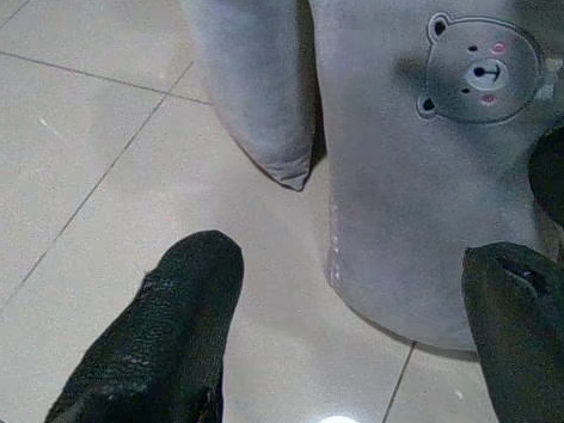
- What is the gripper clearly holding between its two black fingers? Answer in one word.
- Nothing
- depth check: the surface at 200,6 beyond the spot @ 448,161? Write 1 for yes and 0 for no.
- 1
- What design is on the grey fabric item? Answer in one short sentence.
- It has an embroidered bear face with pink cheeks.
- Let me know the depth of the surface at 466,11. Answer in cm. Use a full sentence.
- The depth at the surface at 466,11 is 31.3 cm.
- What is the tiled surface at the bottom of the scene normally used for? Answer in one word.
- Walking
